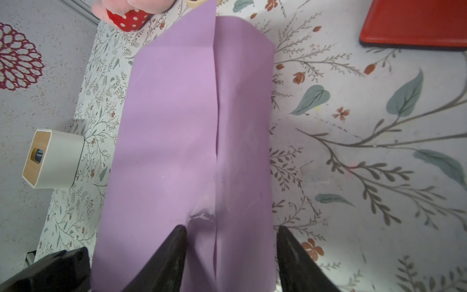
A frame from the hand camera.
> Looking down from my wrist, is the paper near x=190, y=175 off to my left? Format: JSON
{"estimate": true}
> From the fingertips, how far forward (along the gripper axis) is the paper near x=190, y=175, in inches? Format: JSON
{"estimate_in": 0.8}
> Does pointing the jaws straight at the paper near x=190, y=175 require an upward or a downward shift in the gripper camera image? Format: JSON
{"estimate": "up"}
